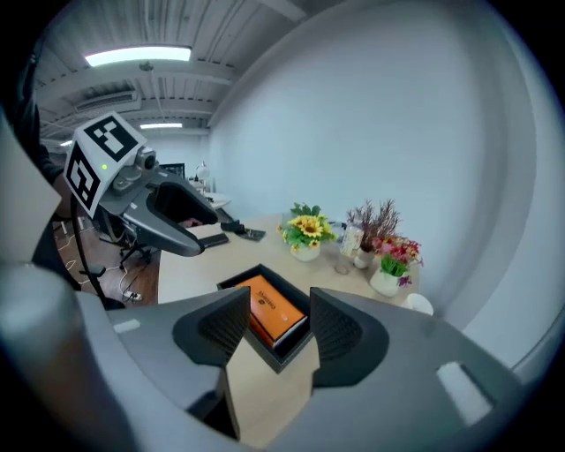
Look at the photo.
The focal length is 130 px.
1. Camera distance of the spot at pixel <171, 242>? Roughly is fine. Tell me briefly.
It's 9 cm away.
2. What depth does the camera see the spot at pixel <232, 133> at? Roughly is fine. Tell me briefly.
The camera is 214 cm from the spot at pixel <232, 133>.
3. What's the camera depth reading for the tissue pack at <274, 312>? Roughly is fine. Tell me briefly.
I'd estimate 23 cm.
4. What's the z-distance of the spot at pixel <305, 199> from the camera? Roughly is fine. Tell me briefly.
Close to 115 cm.
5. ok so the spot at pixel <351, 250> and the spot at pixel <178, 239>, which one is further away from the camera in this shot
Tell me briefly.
The spot at pixel <351, 250> is further away.
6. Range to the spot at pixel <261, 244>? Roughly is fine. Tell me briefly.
It's about 62 cm away.
